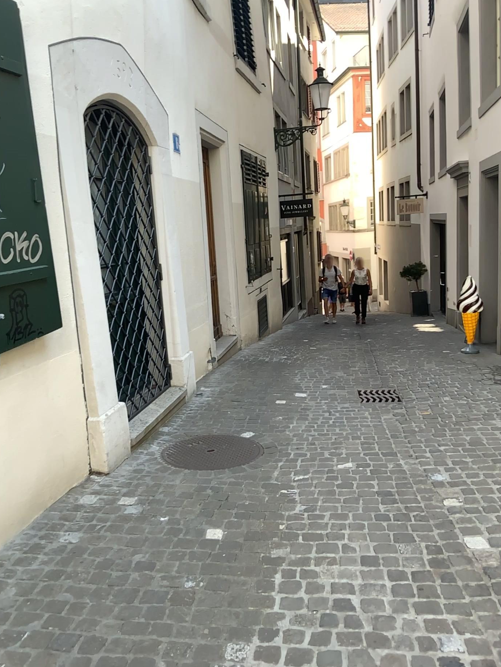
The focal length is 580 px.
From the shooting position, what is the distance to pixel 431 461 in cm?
361

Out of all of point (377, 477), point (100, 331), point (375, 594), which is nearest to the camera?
point (375, 594)

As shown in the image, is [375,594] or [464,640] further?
[375,594]

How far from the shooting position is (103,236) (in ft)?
13.2

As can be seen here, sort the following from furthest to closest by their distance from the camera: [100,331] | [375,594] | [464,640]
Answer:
[100,331]
[375,594]
[464,640]

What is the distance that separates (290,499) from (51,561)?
50.3 inches

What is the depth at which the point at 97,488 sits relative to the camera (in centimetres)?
343

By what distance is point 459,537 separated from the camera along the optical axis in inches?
106

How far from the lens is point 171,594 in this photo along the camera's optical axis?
7.85 feet

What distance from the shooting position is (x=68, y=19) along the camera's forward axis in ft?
11.1

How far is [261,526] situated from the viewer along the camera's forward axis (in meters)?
2.94

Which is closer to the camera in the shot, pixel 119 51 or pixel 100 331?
pixel 100 331

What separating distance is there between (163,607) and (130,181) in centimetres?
334

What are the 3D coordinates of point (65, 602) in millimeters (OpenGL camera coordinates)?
(-749, -1089, -2360)

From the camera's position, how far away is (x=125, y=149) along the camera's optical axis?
449 centimetres

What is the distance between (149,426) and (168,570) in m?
2.06

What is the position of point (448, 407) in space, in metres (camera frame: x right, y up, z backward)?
(1.58, -0.59, -4.63)

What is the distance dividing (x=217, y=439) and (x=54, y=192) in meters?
2.06

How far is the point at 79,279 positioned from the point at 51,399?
76 centimetres

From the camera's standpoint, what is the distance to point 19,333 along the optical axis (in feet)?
9.27

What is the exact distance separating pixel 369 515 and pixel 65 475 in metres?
1.73

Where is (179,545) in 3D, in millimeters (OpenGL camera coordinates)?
(-338, -1010, -2773)

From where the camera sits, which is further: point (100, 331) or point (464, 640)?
point (100, 331)
